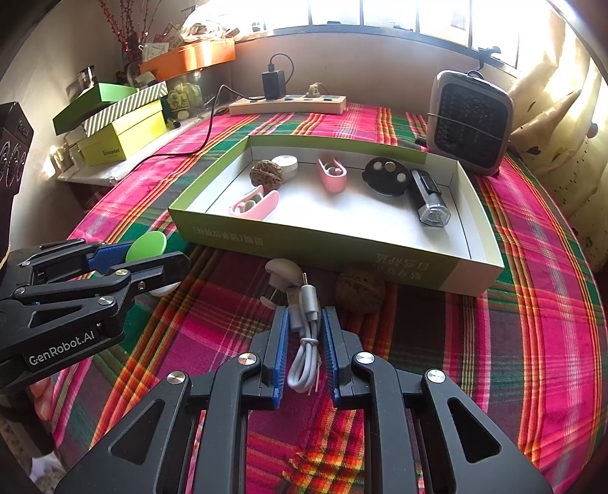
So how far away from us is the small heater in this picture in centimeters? 19.9 centimetres.
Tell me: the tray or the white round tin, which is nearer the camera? The tray.
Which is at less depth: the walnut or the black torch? The walnut.
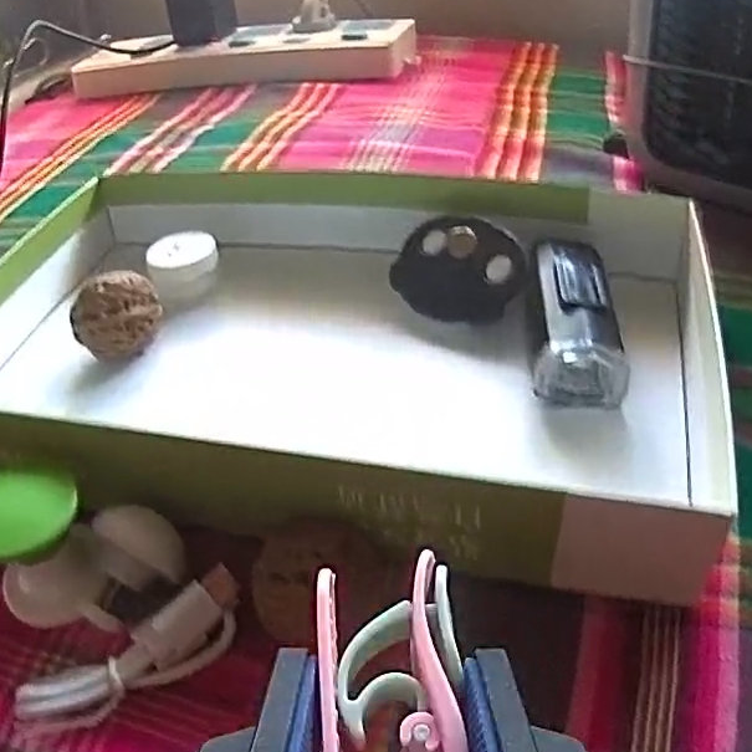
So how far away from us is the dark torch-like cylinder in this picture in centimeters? 21.4 centimetres.
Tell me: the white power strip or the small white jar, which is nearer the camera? The small white jar.
